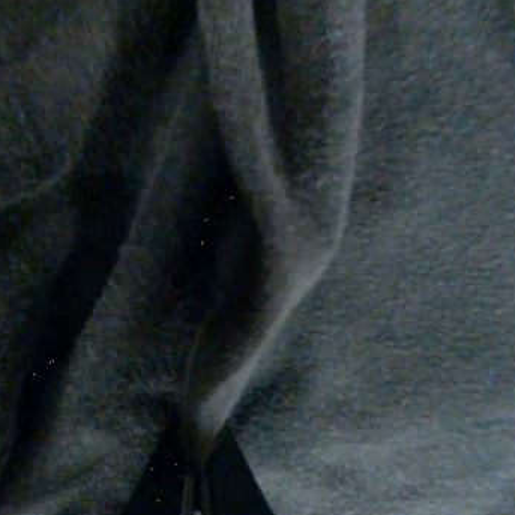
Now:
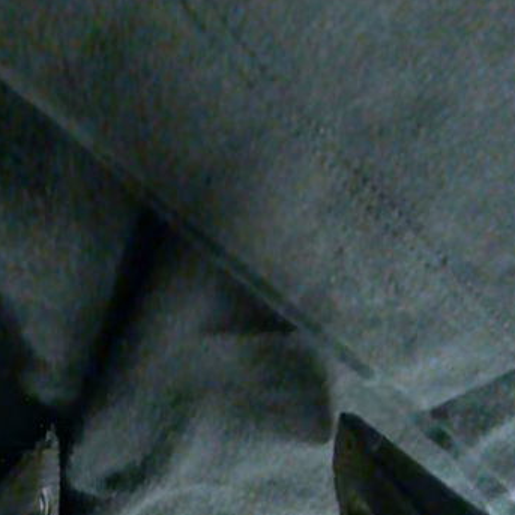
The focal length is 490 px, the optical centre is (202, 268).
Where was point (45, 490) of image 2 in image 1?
on the gripper
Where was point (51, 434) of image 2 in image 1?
on the gripper
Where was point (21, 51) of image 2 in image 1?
out of view
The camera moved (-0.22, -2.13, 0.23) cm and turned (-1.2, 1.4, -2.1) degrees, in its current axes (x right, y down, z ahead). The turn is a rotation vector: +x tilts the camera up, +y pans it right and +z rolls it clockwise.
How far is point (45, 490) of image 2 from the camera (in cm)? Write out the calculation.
Same point in image 1: it moves with the camera, so can't triangulate
Depth by eye ≈ 8.4 cm
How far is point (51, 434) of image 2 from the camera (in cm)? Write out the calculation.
Same point in image 1: it moves with the camera, so can't triangulate
Depth by eye ≈ 8.7 cm
